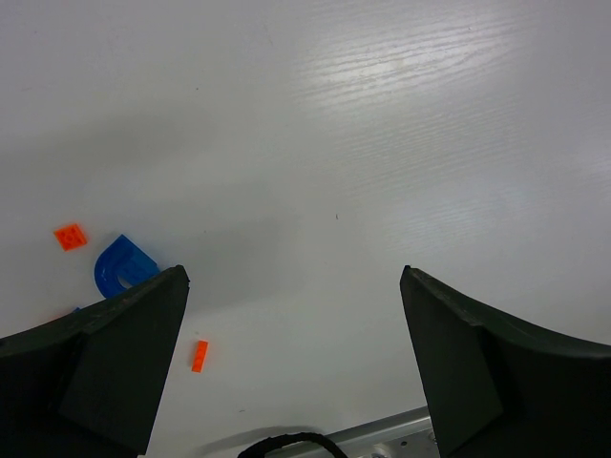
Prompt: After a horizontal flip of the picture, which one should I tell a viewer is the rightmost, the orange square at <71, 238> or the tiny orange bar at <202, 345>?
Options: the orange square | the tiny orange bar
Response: the orange square

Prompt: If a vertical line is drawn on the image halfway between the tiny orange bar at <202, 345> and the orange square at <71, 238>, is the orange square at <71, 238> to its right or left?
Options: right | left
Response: left

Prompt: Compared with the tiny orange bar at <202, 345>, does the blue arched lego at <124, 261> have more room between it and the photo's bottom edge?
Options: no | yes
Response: yes

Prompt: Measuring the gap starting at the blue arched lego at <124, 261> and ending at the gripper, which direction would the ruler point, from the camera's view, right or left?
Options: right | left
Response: right

